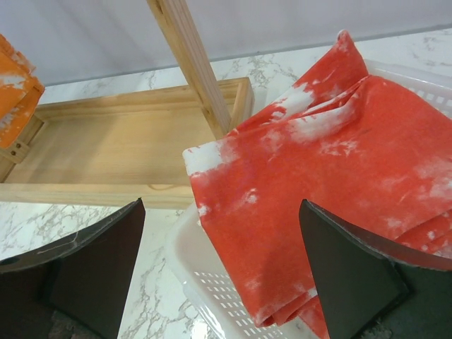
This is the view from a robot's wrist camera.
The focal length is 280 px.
Which horizontal direction does the white basket at <192, 257> take toward the cloth at <349, 141> in this image, right or left? Answer in JSON.
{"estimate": "right"}
Looking from the cloth at <349, 141> in the image, is the white basket at <192, 257> up or down? Answer in JSON.
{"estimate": "down"}
